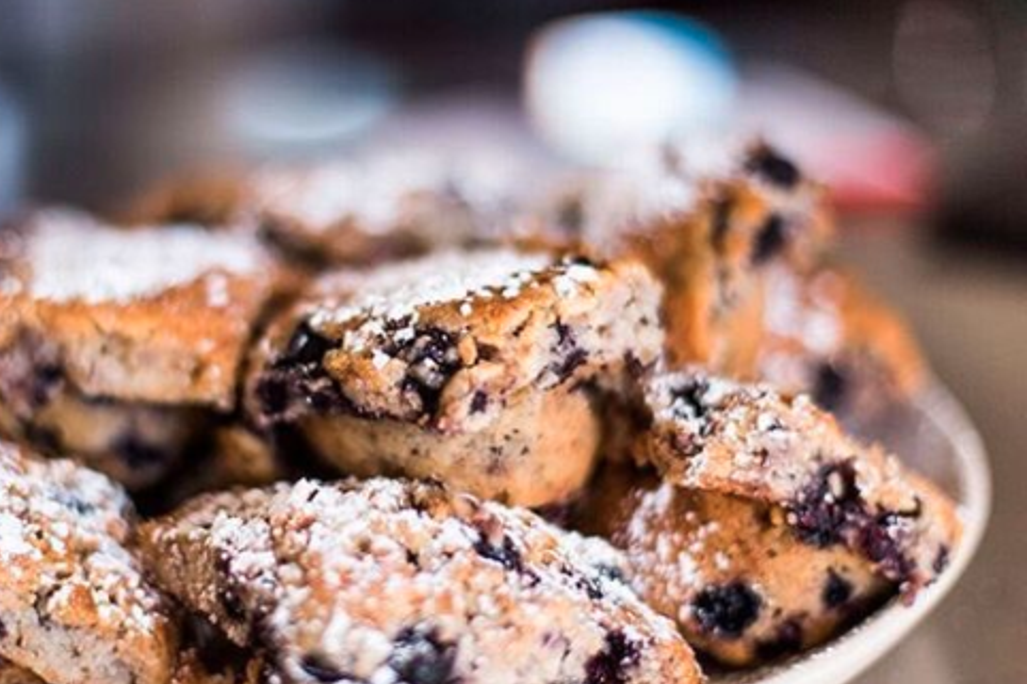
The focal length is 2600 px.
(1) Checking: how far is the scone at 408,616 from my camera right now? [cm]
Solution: roughly 39.7cm
